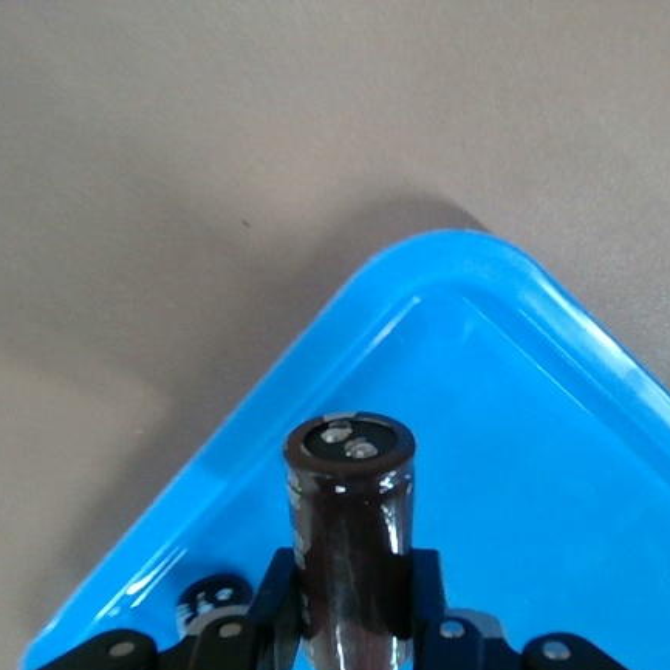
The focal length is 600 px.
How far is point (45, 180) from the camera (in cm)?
19.0
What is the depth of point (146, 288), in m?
0.203
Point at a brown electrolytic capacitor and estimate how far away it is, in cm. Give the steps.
Pixel: (352, 483)
Endpoints: (294, 549), (409, 549)
Span in the image = 409 - 294 = 115 px
True span ~ 2.6 cm
Depth = focal length * true span / span in the image = 600 * 2.6 / 115 = 13.6 cm
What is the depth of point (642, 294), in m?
0.200
